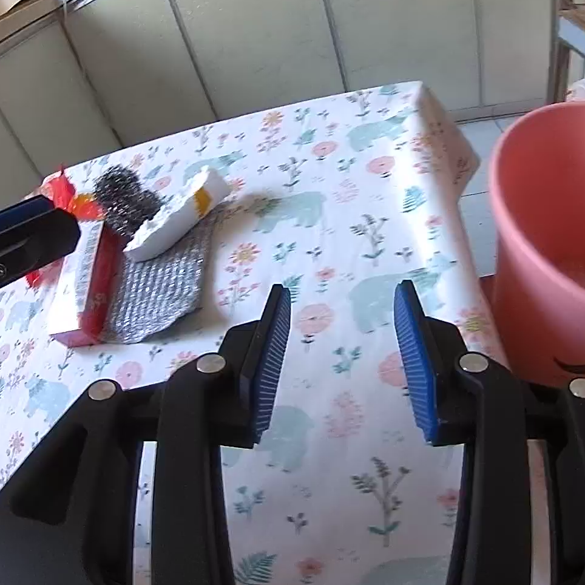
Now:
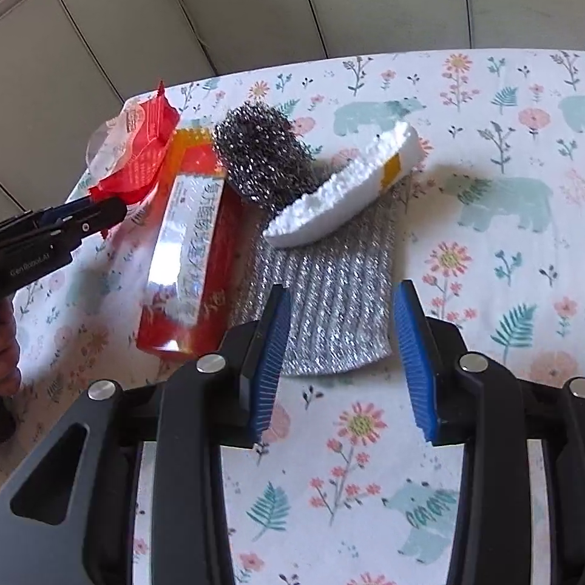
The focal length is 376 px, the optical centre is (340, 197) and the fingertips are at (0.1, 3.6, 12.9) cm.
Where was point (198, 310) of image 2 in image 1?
[85, 304]
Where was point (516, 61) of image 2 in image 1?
[318, 108]
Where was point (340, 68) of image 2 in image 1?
[191, 137]
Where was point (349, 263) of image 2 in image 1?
[178, 264]
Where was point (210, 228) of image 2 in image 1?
[94, 252]
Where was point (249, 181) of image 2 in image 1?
[115, 217]
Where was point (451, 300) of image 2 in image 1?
[242, 279]
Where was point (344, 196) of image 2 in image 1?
[168, 218]
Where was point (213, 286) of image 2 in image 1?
[96, 289]
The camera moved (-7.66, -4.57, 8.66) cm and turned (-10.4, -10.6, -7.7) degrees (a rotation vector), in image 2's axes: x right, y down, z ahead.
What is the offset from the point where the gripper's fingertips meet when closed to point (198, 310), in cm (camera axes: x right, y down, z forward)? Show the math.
Match in image 1: (85, 304)
Lens distortion: too large to triangulate
Depth by eye: about 16.9 cm
Right of the camera: about -7.0 cm
Down from the camera: about 5.6 cm
Offset = (right, down, depth) - fingertips = (-7.0, 5.6, 16.9) - (0.1, 3.6, 12.9) = (-7.1, 2.0, 4.0) cm
Would the fingertips close on that exact spot? no
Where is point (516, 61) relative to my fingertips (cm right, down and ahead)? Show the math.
Match in image 1: (318, 108)
Lens distortion: too large to triangulate
Depth by eye: about 25.6 cm
Right of the camera: about 13.7 cm
Down from the camera: about -10.6 cm
Offset = (right, down, depth) - fingertips = (13.7, -10.6, 25.6) - (0.1, 3.6, 12.9) = (13.6, -14.2, 12.7) cm
Would the fingertips close on that exact spot? no
